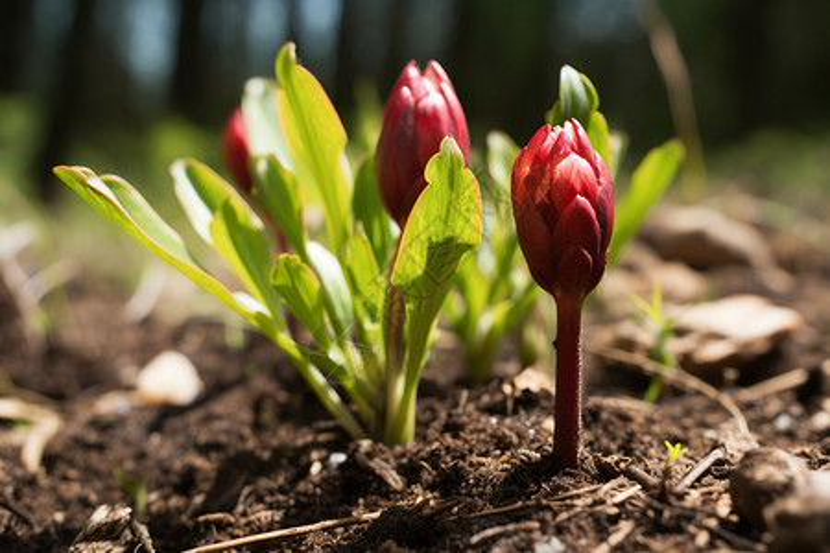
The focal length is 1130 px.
From where this photo was taken, how far away is the broad green leaf @ x=436, y=246? No need to be exact. Spell it out.
Twenty-six centimetres.
Find the depth of the red bud on stem @ x=563, y=249. No need to be exact. Spell it out.
Twenty-four centimetres.
Work out which of the twig @ x=677, y=382 and the reddish stem @ x=569, y=384 is closer to the camera.
The reddish stem.
distance camera the small pebble @ x=168, y=380
No need to be exact. Spell it out.
Forty centimetres.
